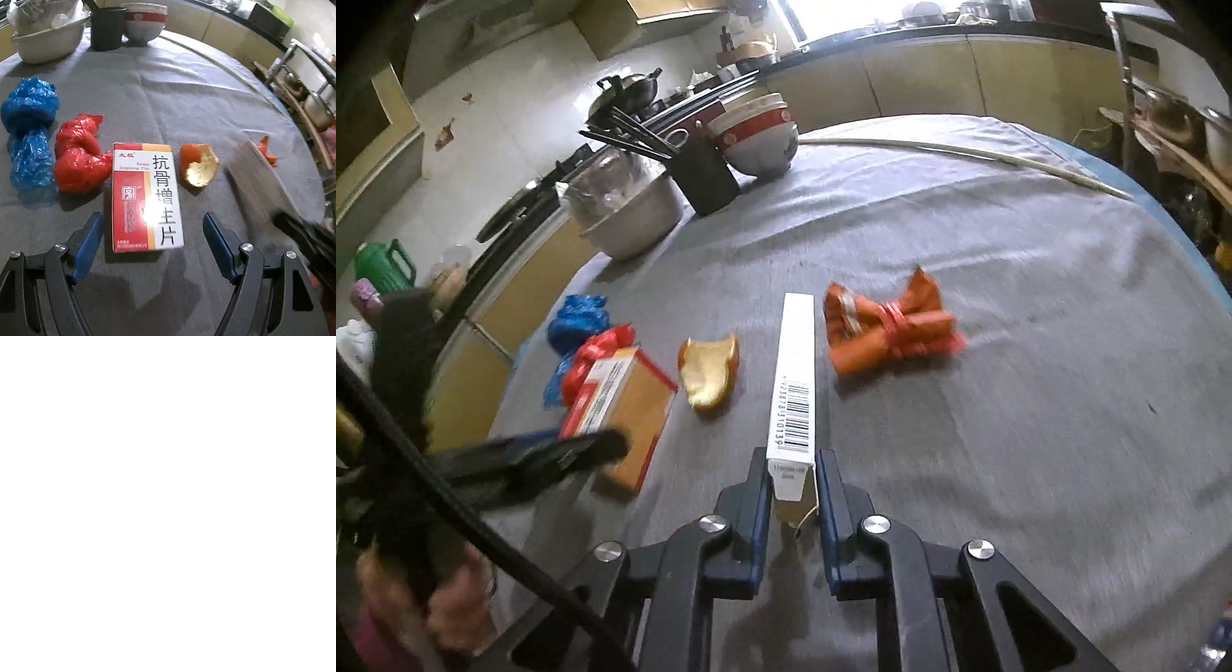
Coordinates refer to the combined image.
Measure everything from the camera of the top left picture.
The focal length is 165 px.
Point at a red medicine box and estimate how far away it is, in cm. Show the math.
Location: (146, 195)
Opposite edges: (111, 197), (178, 197)
Span in the image = 178 - 111 = 67 px
True span ≈ 4.7 cm
Depth = focal length · true span / span in the image = 165 · 4.7 / 67 = 11.6 cm
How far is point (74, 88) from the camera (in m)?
0.21
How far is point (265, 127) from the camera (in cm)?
27.1
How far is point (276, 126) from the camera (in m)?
0.29
